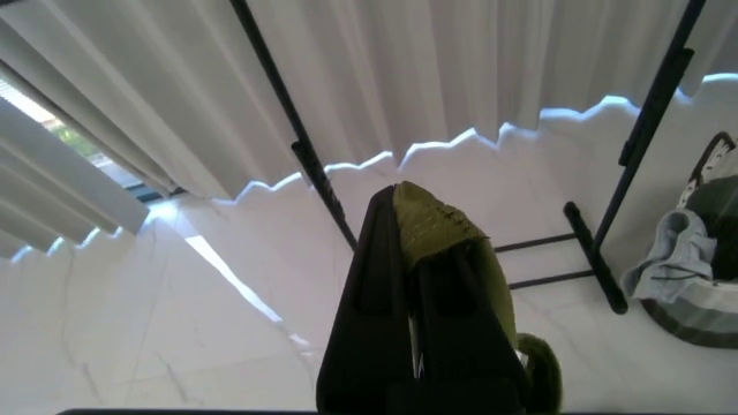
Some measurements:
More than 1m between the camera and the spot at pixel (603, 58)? yes
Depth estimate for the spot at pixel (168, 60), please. roughly 1.24m
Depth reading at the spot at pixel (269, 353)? roughly 1.32m
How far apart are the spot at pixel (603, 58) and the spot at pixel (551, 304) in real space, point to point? roughly 0.94m
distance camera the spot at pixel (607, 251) roughly 1.24m
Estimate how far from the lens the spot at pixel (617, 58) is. roughly 1.42m
